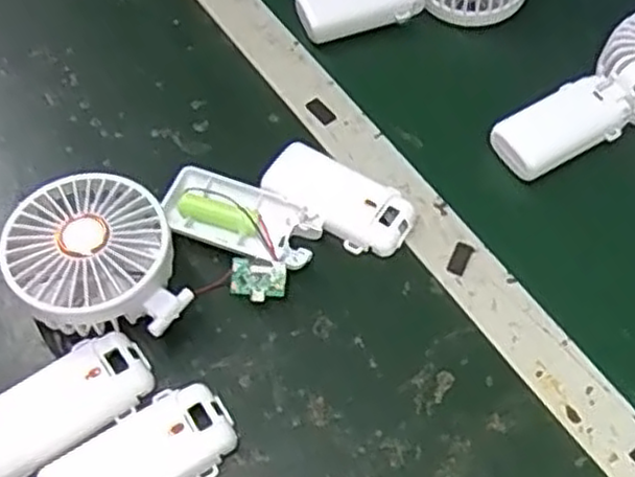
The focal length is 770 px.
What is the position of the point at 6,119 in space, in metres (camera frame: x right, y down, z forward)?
(-0.211, -0.080, 0.522)

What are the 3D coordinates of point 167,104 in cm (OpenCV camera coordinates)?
(-10.3, -9.2, 53.0)

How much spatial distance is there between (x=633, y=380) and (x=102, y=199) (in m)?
0.47

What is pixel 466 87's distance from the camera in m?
0.62

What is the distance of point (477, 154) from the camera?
0.63m

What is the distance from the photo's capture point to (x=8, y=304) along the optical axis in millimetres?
440

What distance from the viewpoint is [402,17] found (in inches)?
23.61

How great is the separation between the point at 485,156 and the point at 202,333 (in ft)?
1.02

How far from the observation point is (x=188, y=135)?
517 millimetres

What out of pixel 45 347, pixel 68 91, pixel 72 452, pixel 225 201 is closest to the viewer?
pixel 72 452

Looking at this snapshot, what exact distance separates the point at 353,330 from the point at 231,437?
0.302 feet

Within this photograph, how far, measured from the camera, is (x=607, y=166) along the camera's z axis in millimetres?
639

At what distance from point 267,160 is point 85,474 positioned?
212 mm

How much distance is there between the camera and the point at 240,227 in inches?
18.04

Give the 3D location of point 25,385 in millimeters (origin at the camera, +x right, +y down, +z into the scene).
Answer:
(-152, 77, 402)

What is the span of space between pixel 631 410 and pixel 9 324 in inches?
13.61

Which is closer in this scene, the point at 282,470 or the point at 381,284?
the point at 282,470

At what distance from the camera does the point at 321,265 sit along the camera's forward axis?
0.46 meters

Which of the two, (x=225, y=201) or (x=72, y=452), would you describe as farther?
(x=225, y=201)

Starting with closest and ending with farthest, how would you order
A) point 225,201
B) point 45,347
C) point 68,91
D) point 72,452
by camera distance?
point 72,452 → point 45,347 → point 225,201 → point 68,91

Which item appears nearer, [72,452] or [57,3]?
[72,452]

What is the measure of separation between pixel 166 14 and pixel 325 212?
0.22 meters

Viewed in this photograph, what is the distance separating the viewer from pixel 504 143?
20.47 inches
